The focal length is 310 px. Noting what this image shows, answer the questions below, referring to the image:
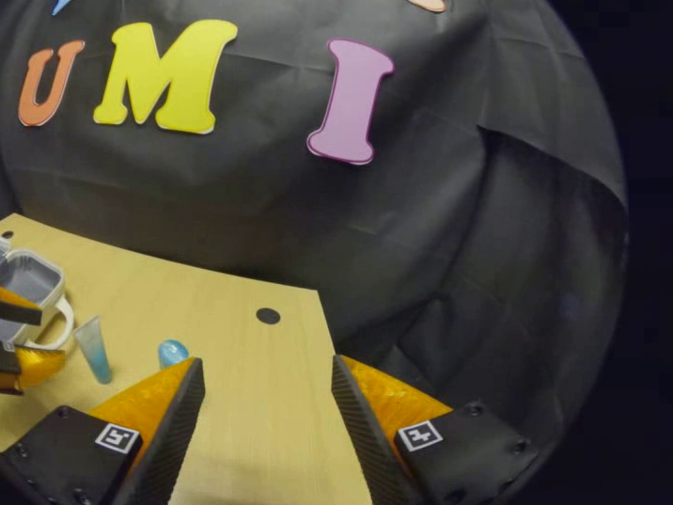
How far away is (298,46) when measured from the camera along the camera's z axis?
53.4cm

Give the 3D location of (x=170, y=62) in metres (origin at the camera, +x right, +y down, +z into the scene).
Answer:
(-0.328, -0.487, 0.489)

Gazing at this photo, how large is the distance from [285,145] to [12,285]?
68.7 centimetres

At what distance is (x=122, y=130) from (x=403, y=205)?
716mm

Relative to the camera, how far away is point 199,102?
547 millimetres

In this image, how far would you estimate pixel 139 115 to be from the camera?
0.53 m

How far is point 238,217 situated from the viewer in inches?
27.34

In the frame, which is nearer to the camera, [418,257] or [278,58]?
[278,58]

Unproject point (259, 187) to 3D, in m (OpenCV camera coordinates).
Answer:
(-0.167, -0.168, 0.668)

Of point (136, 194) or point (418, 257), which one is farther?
point (418, 257)

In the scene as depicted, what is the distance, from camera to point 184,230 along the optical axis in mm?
685

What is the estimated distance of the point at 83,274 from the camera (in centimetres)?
52.9

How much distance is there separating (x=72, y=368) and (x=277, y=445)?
1.180 feet

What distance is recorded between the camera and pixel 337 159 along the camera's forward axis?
671mm

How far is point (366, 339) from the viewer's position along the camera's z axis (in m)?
0.97

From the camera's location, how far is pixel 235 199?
26.40 inches

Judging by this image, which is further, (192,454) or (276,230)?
(276,230)

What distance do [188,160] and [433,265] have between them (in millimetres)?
720

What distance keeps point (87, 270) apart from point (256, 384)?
49.7 centimetres

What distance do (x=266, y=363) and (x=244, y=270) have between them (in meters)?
0.32

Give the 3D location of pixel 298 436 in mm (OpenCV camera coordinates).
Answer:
(-40, 323, 399)

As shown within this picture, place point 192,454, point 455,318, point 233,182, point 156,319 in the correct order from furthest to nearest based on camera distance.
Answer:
point 455,318 → point 233,182 → point 156,319 → point 192,454

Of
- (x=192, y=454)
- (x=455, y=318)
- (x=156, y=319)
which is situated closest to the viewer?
(x=192, y=454)
